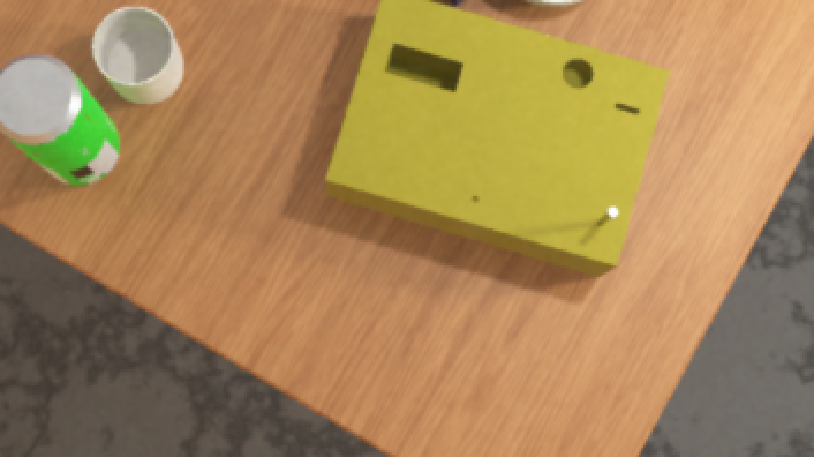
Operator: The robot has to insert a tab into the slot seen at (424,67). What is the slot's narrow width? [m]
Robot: 0.020
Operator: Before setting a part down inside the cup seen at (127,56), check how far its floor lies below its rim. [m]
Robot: 0.044
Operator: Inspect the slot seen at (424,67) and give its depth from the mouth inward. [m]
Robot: 0.032
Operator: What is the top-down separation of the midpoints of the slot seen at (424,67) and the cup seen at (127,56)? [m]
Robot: 0.185
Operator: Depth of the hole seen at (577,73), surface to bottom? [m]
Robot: 0.017
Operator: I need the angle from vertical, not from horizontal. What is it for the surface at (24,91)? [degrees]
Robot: 90
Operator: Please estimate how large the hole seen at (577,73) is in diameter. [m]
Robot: 0.020
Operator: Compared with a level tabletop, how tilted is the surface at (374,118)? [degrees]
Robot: 0
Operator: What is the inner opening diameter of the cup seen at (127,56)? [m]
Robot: 0.049
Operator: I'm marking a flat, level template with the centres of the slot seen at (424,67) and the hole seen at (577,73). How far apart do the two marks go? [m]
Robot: 0.097
